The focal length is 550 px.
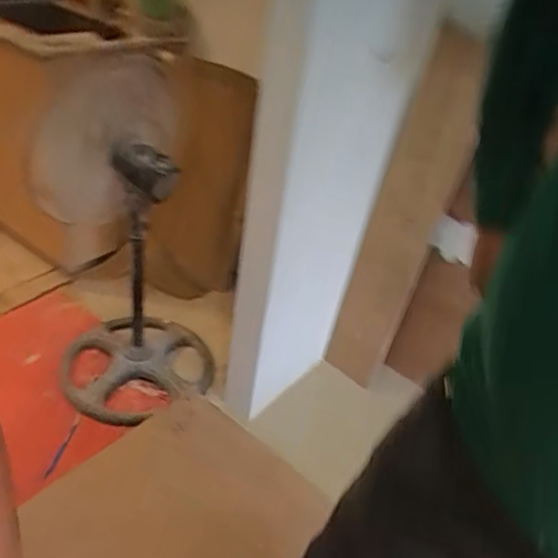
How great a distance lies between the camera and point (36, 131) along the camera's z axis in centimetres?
144.5

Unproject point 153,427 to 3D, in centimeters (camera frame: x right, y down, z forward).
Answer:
(-34.6, 40.9, 152.3)

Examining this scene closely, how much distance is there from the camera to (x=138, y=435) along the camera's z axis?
1509 mm

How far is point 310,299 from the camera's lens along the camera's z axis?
5.828 feet

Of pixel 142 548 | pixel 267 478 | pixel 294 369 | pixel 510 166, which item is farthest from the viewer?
pixel 294 369

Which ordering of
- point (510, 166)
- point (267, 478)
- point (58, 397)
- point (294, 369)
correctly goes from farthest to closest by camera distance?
point (294, 369), point (58, 397), point (267, 478), point (510, 166)

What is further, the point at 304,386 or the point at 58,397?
the point at 304,386

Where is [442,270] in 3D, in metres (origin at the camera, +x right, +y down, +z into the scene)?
(0.438, -0.023, 1.474)

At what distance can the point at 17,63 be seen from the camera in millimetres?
1424

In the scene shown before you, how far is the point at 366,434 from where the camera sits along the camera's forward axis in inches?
71.83

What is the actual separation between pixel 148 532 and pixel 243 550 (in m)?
0.229

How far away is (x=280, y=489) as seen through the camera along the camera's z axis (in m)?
1.366

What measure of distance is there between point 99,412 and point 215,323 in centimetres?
50.2

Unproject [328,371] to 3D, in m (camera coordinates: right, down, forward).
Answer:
(0.167, 0.311, 1.851)

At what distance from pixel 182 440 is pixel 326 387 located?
0.580 metres

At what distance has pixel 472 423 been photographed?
0.546m

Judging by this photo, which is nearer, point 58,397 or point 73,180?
point 73,180

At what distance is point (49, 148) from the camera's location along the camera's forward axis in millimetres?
1427

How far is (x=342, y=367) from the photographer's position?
184.1 cm

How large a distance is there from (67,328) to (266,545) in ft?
3.250

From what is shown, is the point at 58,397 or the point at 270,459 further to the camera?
the point at 58,397

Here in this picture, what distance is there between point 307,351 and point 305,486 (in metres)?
0.538

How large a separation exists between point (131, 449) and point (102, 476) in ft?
0.321
